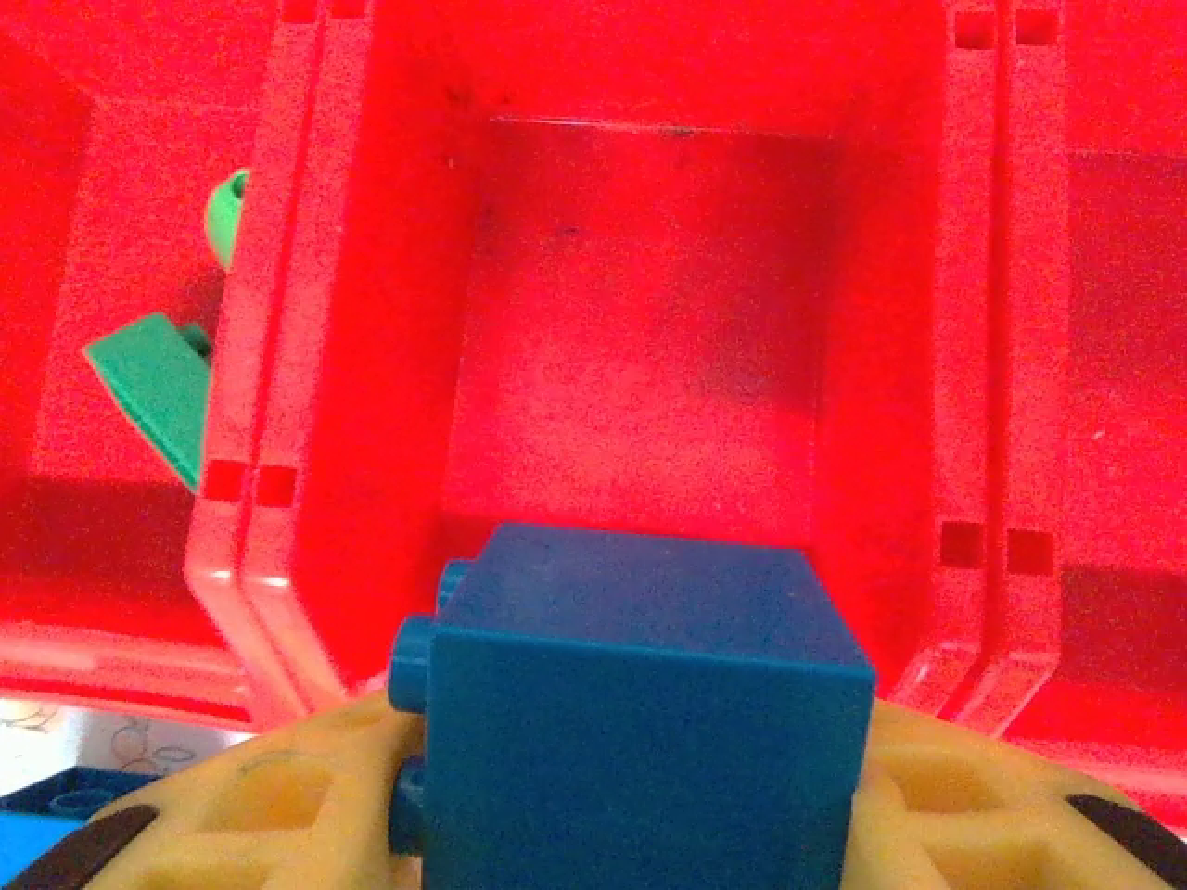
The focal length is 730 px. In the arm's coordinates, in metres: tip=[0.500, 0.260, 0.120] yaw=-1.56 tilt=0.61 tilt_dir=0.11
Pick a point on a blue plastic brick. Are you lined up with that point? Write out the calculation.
Blue plastic brick: pixel (631, 712)
Where the gripper would land if it went straight down: (608, 720)
Offset right in the image ≈ 0.004 m
Offset up in the image ≈ 0.007 m
Image right, in the arm's axes = (cos(yaw), sin(yaw)) = (cos(-1.56), sin(-1.56)) = (0.011, -1.000)
Image up, in the arm's axes = (-sin(yaw), cos(yaw)) = (1.000, 0.011)
Move = offset right × image right + offset up × image up = 0.004 × (0.011, -1.000) + 0.007 × (1.000, 0.011) = (0.007, -0.004) m
New position = tip + move = (0.500, 0.260) + (0.007, -0.004) = (0.507, 0.256) m
Length of the move = √(0.007² + (-0.004)²) = 0.008 m
Lined up (within 0.02 m)? 0.008 < 0.02, so yes
